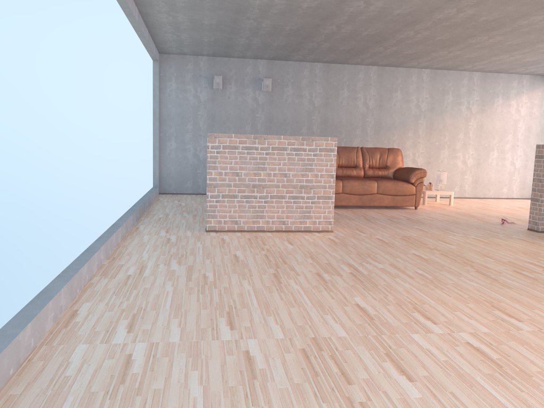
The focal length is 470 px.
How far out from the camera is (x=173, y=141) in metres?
8.47

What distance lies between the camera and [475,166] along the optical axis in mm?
9386

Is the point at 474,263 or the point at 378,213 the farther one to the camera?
the point at 378,213

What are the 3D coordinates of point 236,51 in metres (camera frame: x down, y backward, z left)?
(-2.53, -7.85, 0.59)

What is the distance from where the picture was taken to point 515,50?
7065mm

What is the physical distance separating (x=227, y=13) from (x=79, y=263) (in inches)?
143

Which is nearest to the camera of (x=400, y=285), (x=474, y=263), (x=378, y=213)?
(x=400, y=285)

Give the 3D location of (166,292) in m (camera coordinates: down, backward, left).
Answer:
(0.57, -3.01, 0.68)

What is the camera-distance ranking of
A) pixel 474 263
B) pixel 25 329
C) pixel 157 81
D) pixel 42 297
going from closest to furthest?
pixel 25 329
pixel 42 297
pixel 474 263
pixel 157 81

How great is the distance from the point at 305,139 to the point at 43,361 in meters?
3.63

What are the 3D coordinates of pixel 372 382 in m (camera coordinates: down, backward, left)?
(0.74, -1.95, -0.41)

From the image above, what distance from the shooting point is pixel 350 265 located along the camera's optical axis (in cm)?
385

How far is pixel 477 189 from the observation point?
31.0ft

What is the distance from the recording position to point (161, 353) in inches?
84.7

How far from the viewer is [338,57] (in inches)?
317

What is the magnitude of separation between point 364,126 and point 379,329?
687 cm

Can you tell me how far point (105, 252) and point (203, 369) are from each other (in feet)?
6.85

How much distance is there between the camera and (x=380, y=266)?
3832mm

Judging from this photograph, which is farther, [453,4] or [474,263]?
[453,4]

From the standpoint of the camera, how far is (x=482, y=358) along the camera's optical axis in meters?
2.20

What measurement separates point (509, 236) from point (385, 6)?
2925mm

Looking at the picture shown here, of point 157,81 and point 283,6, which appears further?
point 157,81

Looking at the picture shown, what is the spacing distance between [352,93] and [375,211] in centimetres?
275
